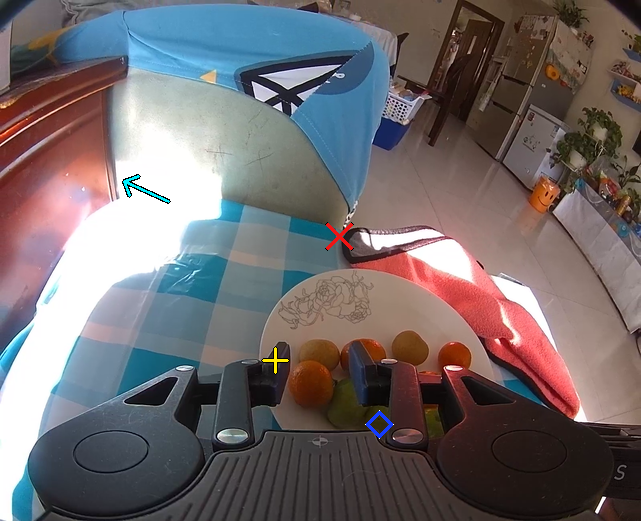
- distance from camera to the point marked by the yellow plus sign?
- 11.6 cm
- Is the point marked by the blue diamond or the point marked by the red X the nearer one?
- The point marked by the blue diamond
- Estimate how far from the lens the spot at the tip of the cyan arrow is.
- 31.8 cm
